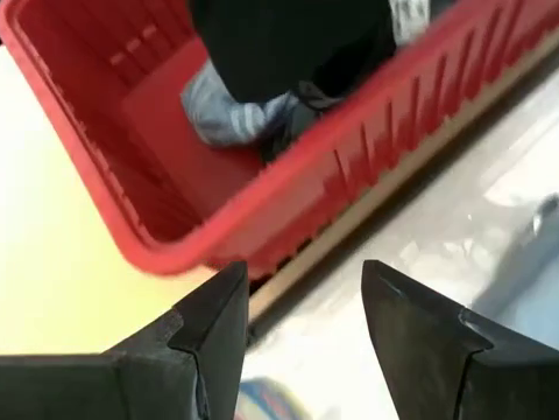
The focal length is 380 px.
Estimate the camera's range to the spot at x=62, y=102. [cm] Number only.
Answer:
35.8
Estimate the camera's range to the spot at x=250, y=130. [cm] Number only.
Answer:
42.9
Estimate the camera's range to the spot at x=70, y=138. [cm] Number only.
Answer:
32.7
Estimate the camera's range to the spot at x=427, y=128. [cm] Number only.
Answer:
43.7
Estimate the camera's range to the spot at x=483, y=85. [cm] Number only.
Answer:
45.3
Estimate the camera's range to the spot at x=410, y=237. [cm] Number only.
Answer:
45.2
